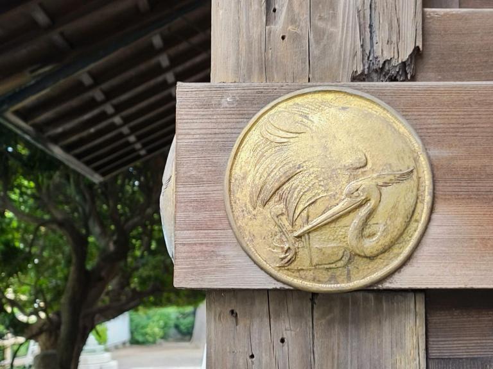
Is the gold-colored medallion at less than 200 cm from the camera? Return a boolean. True
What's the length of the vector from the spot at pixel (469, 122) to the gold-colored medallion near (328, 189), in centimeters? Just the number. 15.4
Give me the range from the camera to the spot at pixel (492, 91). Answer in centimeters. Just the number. 91.8
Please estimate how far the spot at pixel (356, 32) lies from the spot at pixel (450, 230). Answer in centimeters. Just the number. 22.0
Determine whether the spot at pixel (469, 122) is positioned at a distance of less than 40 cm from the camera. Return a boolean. False
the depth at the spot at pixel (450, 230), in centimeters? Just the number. 90.5
